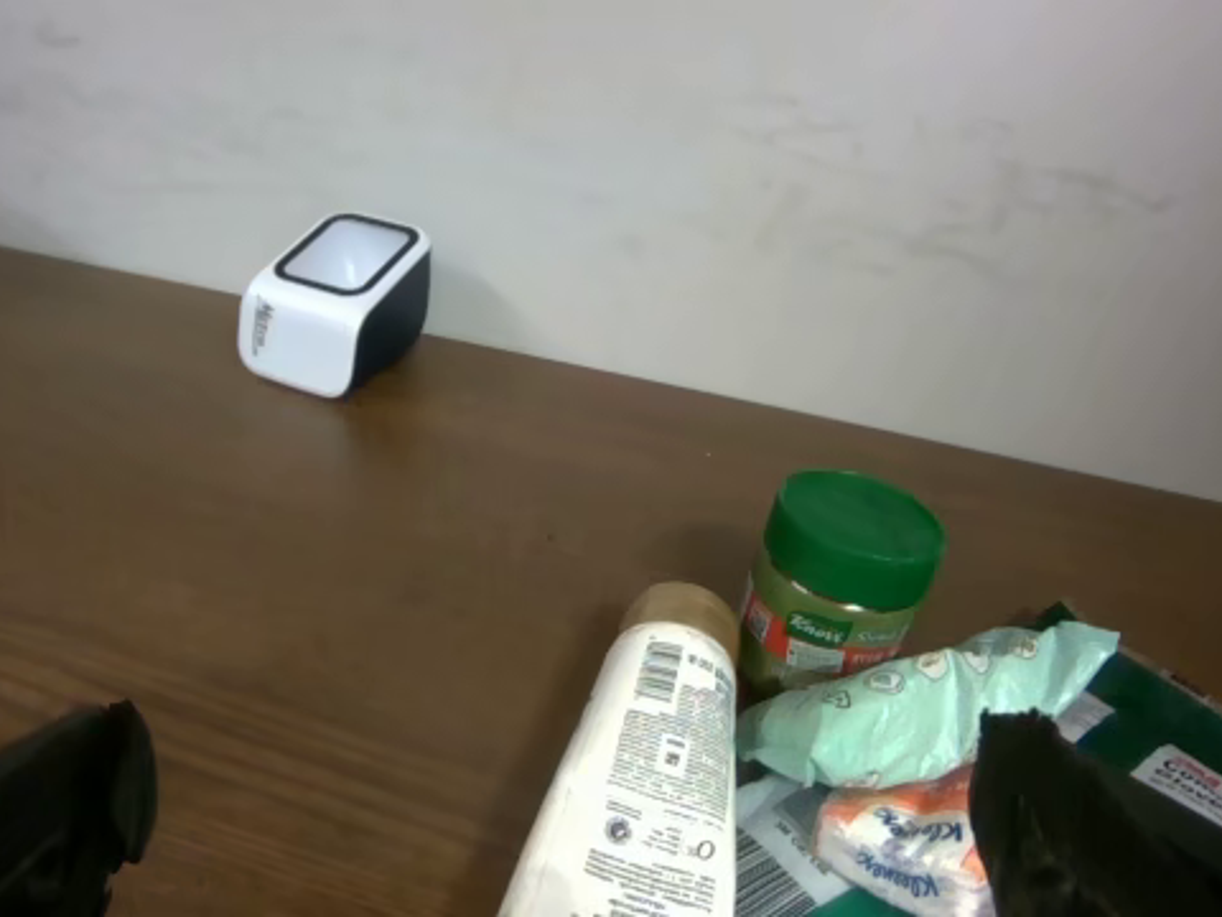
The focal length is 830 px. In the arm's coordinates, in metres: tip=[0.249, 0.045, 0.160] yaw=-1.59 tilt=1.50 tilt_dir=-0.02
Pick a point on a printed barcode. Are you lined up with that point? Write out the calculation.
Printed barcode: pixel (660, 671)
Spot straight below the gripper: below the image
Gap right in the image ≈ 0.054 m
Gap up in the image ≈ 0.150 m
Image right, in the arm's axes = (cos(yaw), sin(yaw)) = (cos(-1.59), sin(-1.59)) = (-0.019, -1.000)
Image up, in the arm's axes = (-sin(yaw), cos(yaw)) = (1.000, -0.019)
Move = gap right × image right + gap up × image up = 0.054 × (-0.019, -1.000) + 0.150 × (1.000, -0.019) = (0.149, -0.057) m
New position = tip + move = (0.249, 0.045) + (0.149, -0.057) = (0.398, -0.012) m
Distance to move = √(0.149² + (-0.057)²) = 0.160 m
Lined up (within 0.02 m)? 0.160 ≥ 0.02, so no
